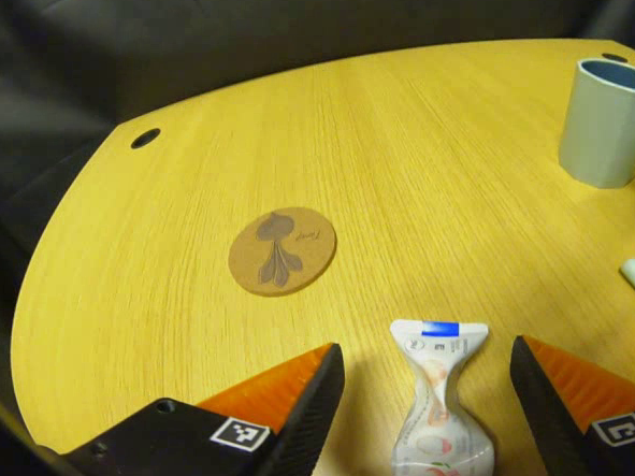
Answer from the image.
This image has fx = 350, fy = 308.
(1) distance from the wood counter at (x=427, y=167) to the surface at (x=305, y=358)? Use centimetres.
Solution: Approximately 21.4 centimetres.
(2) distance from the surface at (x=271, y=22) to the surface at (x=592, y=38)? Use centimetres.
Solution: Approximately 68.2 centimetres.
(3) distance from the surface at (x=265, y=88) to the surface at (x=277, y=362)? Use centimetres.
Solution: Approximately 47.8 centimetres.
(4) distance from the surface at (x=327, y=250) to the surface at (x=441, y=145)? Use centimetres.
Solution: Approximately 15.9 centimetres.
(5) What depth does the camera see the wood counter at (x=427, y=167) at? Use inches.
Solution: Approximately 11.0 inches.
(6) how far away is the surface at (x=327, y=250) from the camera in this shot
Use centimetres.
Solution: Approximately 24.3 centimetres.
